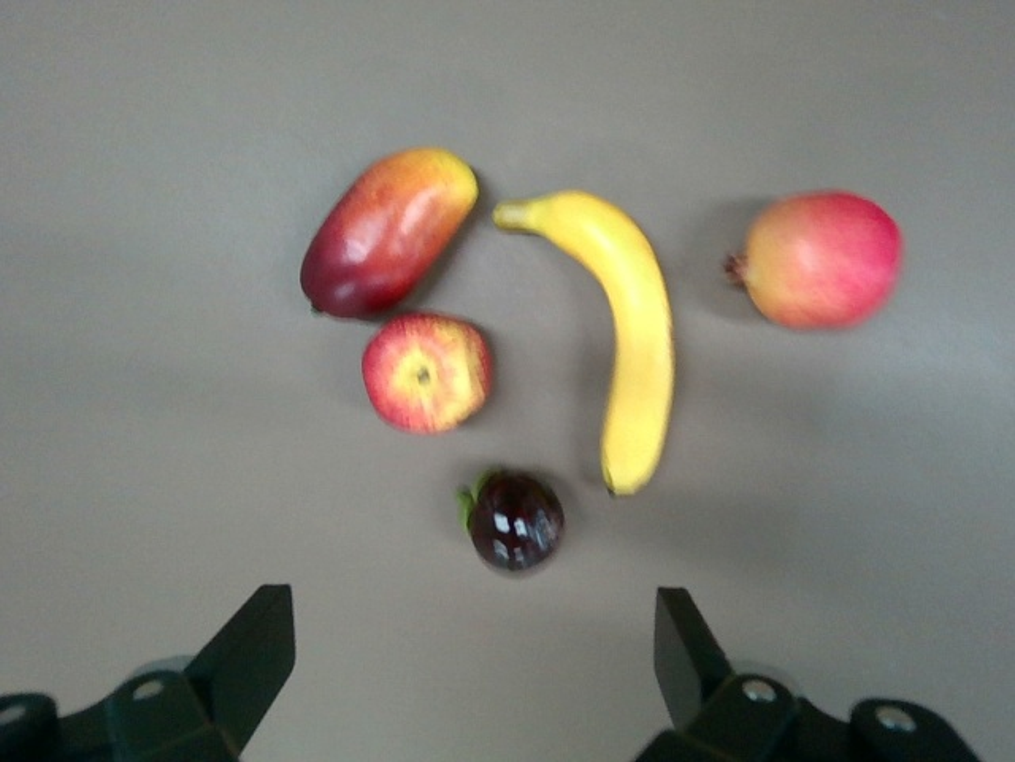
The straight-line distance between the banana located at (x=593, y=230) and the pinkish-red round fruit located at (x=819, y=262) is twelve centimetres.
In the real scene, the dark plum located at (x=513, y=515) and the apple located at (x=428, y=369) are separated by ten centimetres, point to point.
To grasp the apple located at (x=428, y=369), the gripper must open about seven centimetres.
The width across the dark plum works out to six centimetres.
